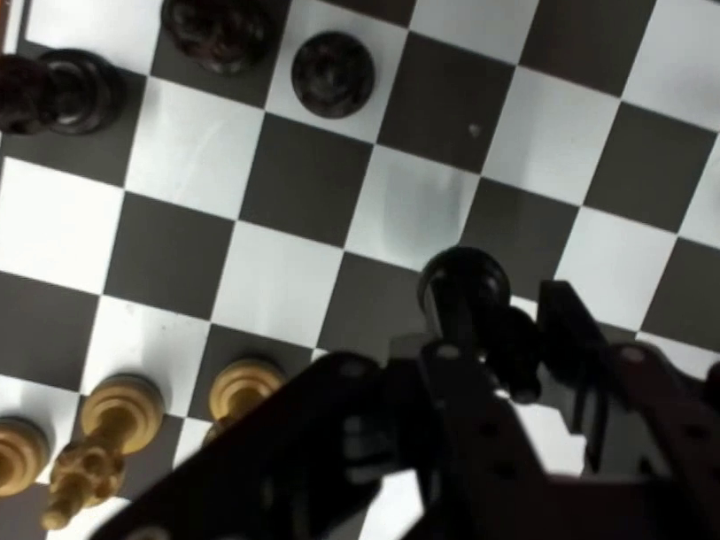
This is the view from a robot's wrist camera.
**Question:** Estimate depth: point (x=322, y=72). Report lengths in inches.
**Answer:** 6.5 in

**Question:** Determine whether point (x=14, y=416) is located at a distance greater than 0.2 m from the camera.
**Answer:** yes

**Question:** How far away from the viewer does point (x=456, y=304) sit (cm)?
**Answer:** 15.1 cm

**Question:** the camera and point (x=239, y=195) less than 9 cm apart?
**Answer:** no

